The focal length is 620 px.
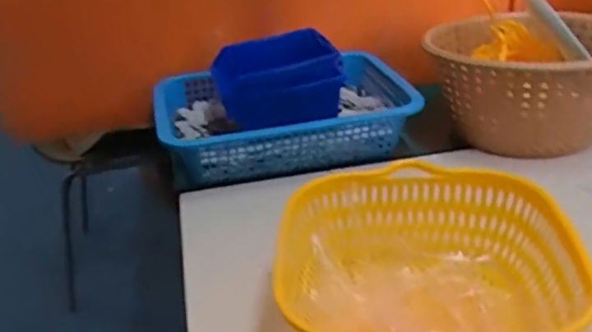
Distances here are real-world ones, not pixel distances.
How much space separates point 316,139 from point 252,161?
0.238ft

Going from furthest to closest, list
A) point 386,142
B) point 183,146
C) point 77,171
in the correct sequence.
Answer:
point 77,171, point 386,142, point 183,146

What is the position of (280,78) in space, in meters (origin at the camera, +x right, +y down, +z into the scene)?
(-0.016, -0.092, 0.657)

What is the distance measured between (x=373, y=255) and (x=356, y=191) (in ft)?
0.175

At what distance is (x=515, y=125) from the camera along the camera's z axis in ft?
2.130

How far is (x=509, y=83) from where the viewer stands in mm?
611

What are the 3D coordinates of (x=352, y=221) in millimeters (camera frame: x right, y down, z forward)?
(46, 46, 512)

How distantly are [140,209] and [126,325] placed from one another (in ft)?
0.989

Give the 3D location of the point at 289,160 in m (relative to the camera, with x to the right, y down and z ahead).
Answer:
(-0.008, -0.006, 0.670)

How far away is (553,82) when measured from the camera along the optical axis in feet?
2.017

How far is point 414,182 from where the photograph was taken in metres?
0.506

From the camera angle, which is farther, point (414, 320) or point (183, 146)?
point (183, 146)

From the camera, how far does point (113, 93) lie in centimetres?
134.1

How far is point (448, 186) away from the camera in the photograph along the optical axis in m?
0.501

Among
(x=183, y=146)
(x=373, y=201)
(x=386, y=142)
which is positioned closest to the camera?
(x=373, y=201)

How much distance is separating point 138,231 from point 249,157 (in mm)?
1117

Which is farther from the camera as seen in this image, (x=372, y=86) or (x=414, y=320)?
(x=372, y=86)

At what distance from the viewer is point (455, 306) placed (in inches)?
17.49

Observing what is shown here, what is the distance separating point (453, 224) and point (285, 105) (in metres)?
0.256

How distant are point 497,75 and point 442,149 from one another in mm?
126

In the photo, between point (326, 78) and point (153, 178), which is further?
point (153, 178)

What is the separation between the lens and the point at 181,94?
31.01 inches

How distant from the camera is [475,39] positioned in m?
0.810
